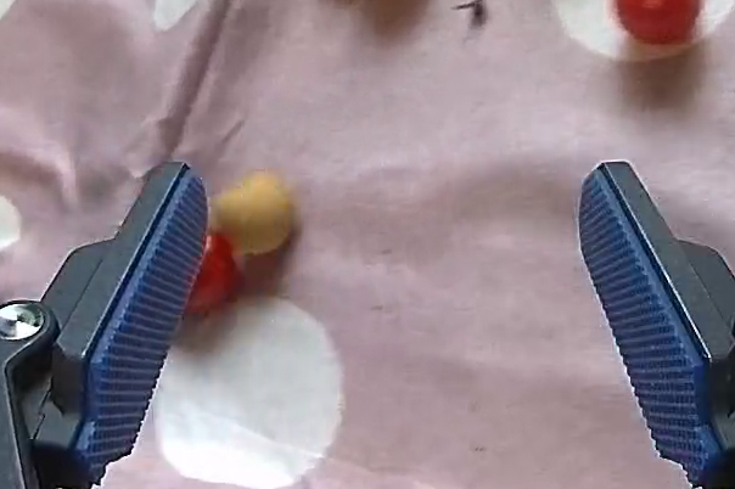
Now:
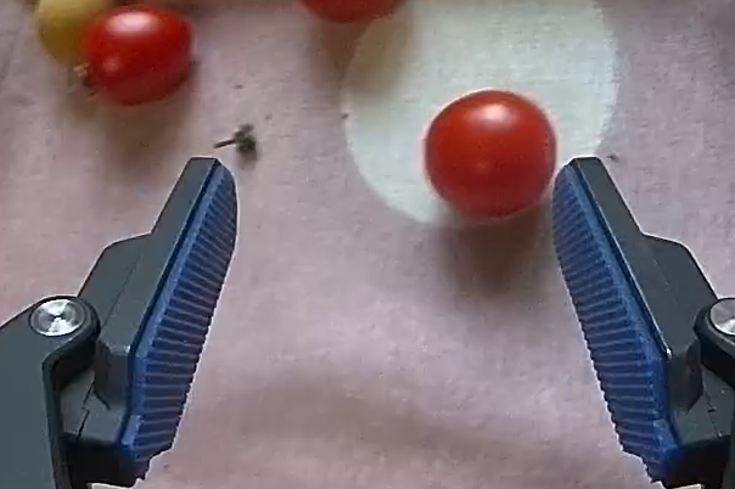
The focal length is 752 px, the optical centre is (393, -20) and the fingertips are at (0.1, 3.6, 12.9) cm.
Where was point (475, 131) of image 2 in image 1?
out of view
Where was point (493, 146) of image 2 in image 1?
out of view
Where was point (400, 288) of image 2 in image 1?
[587, 103]
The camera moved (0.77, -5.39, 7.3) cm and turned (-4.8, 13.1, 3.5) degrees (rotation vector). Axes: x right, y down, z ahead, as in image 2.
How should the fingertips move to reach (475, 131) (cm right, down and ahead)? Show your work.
In image 1: out of view, so can't triangulate
Estimated depth ~ 15.2 cm
Right of the camera = (x - centre x) * depth / focal length = (475 - 393) * 15.2 / 752 = 1.7 cm
Down from the camera = (y - centre y) * depth / focal length = (131 - (-20)) * 15.2 / 752 = 3.1 cm
From the fingertips = (right, down, depth) - fingertips = (1.7, 3.1, 15.2) - (0.1, 3.6, 12.9) = (1.6, -0.5, 2.3) cm
Is that point where the fingertips would close? no
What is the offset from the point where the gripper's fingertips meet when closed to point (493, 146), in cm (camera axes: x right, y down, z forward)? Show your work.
In image 1: out of view, so can't triangulate
Estimated depth ~ 15.1 cm
Right of the camera = (x - centre x) * depth / focal length = (493 - 393) * 15.1 / 752 = 2.0 cm
Down from the camera = (y - centre y) * depth / focal length = (146 - (-20)) * 15.1 / 752 = 3.3 cm
From the fingertips = (right, down, depth) - fingertips = (2.0, 3.3, 15.1) - (0.1, 3.6, 12.9) = (1.9, -0.3, 2.2) cm
Is that point where the fingertips would close? no
